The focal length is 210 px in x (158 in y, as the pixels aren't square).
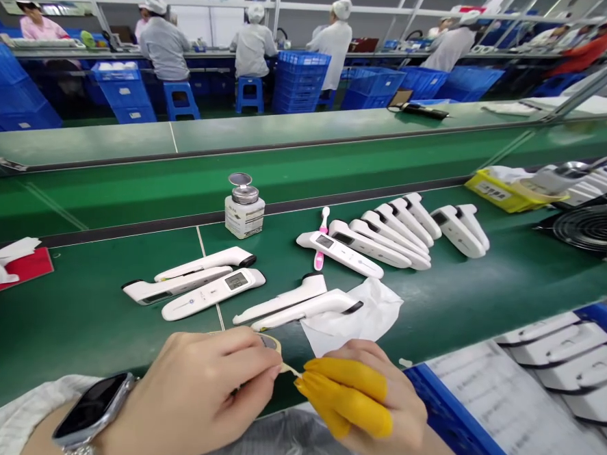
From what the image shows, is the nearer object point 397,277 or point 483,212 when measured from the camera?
point 397,277

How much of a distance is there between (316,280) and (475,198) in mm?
535

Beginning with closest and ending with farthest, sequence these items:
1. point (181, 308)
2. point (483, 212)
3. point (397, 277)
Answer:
point (181, 308)
point (397, 277)
point (483, 212)

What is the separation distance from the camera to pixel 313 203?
1.551 feet

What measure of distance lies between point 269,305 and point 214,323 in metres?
0.083

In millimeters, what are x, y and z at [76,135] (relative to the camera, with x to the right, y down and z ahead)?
(-750, -414, 553)

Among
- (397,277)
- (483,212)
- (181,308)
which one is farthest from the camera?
(483,212)

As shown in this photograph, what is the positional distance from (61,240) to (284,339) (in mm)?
437

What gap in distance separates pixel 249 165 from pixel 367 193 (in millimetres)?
304

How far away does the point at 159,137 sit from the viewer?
2.080 ft

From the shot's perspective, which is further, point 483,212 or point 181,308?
point 483,212

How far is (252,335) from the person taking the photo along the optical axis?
15.9 cm

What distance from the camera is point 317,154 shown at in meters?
0.641

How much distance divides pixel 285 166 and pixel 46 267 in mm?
574

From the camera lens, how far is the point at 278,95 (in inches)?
100.32

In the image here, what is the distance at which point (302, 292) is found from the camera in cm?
30.1

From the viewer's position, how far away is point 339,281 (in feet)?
1.193

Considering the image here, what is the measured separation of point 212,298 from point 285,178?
1.406 feet

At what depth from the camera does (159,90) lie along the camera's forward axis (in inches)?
91.08

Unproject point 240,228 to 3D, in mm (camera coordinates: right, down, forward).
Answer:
(-107, 2, 344)

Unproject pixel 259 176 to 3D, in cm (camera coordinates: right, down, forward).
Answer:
(-11.7, -17.8, 55.0)

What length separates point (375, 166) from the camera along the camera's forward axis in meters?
0.689
